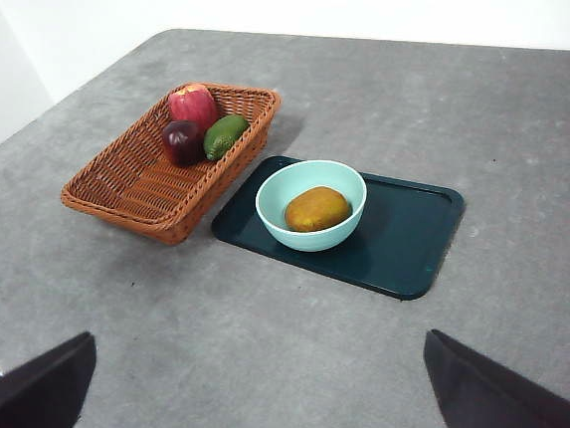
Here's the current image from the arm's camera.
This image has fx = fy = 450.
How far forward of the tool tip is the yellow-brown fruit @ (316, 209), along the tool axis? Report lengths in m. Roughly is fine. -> 0.36 meters
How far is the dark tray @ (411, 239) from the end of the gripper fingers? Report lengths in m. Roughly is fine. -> 0.40 meters
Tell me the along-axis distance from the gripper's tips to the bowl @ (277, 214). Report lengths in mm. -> 384 millimeters
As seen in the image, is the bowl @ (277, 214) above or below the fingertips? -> above
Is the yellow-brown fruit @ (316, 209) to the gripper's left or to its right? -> right
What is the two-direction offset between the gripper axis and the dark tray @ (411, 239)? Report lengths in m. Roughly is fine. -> right 0.16 meters, down 0.11 meters
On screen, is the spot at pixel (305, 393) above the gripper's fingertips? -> no
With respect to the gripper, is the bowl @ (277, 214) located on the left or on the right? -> right
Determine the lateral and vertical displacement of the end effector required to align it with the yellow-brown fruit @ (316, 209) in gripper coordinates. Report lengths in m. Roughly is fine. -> right 0.06 meters, down 0.08 meters
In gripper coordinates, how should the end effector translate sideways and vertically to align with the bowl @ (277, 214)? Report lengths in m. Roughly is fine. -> right 0.02 meters, down 0.09 meters
